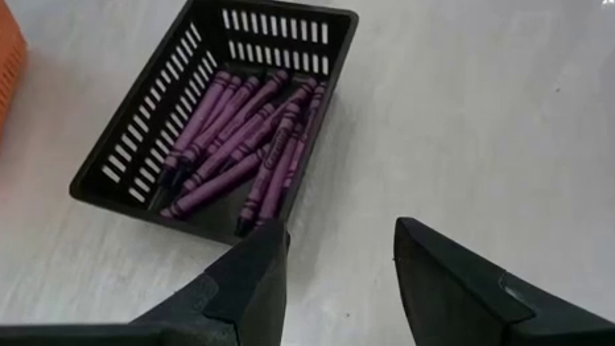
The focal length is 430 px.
Follow the gripper's pointing line: does it get within 5 cm of the black basket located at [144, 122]?
1) Yes
2) No
Answer:
2
distance from camera to the black basket?
1) 41 cm
2) 25 cm
Answer:
2
